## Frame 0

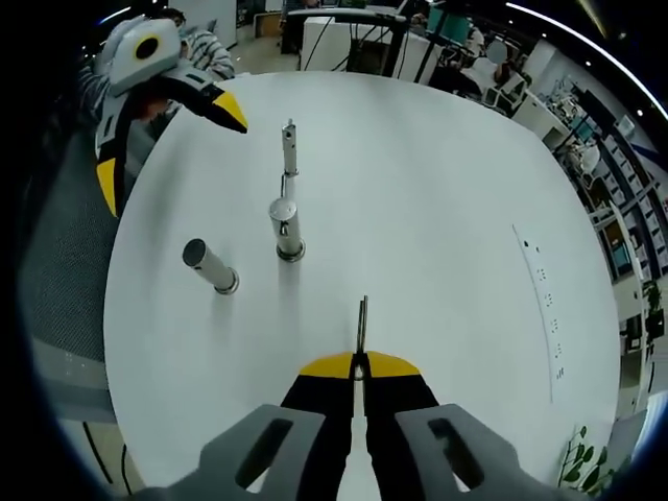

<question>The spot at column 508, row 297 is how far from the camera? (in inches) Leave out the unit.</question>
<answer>8.5</answer>
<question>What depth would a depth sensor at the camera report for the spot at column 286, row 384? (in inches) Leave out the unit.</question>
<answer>5.9</answer>
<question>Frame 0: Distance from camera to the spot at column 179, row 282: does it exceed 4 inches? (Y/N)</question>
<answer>Y.</answer>
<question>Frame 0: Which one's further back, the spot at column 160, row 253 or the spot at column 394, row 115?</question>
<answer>spot at column 394, row 115</answer>
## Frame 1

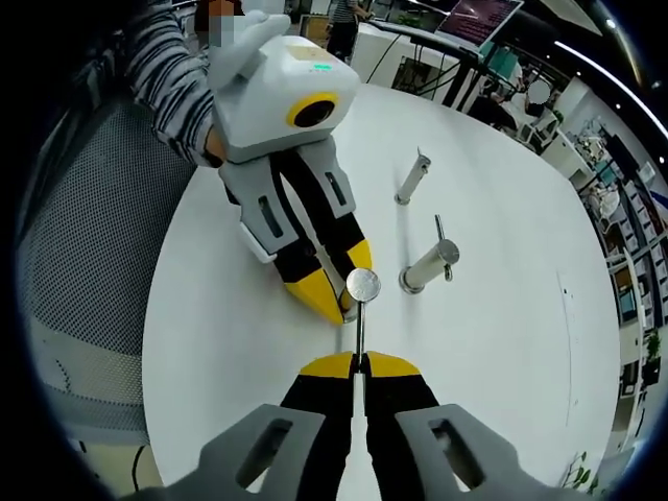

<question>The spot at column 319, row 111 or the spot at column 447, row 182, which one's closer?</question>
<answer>spot at column 319, row 111</answer>
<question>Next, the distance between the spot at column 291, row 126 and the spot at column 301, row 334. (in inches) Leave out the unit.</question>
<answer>5.6</answer>
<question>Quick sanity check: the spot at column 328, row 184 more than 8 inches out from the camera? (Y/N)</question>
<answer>N.</answer>
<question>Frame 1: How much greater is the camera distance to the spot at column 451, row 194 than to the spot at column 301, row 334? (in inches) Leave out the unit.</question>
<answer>4.1</answer>
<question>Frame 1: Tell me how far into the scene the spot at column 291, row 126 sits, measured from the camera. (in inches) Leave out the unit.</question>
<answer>3.9</answer>
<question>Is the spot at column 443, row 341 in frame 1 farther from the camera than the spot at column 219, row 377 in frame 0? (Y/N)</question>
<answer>Y.</answer>
